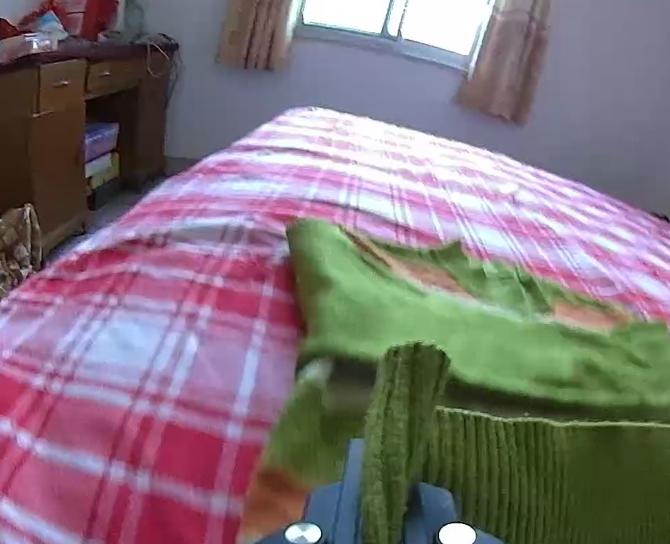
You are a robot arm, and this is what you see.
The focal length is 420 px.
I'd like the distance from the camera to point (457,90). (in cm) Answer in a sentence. Seen from the camera, point (457,90) lies at a depth of 190.2 cm.
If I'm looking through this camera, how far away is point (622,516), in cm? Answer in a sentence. Relative to the camera, point (622,516) sits at a depth of 10.4 cm.
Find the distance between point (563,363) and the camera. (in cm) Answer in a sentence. Along the camera's viewing axis, point (563,363) is 26.5 cm out.
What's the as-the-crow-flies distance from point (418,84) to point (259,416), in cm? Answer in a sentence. A string stretched from point (418,84) to point (259,416) would measure 203.9 cm.
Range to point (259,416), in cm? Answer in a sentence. Along the camera's viewing axis, point (259,416) is 19.4 cm out.
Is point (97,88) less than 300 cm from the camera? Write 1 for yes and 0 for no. 1
